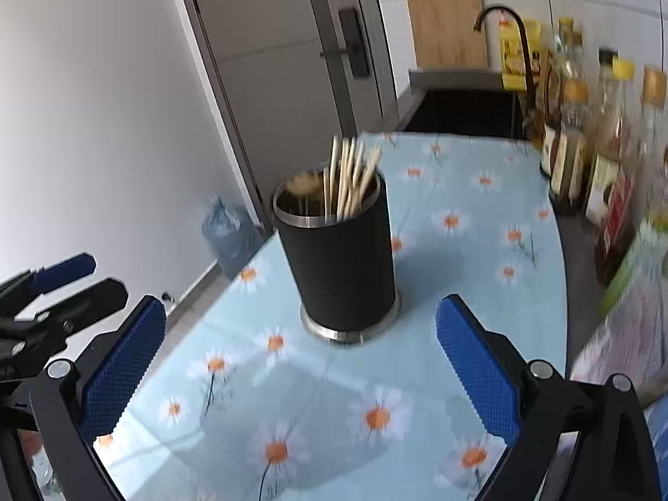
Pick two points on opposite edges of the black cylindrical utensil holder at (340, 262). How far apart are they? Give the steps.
Actual size ≈ 9.8 cm
Opposite edges: (290, 266), (391, 253)
Apparent size = √((391 - 290)² + (266 - 253)²) = 102 px
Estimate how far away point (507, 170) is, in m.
0.534
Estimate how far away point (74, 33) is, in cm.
101.7
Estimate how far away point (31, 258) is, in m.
0.999
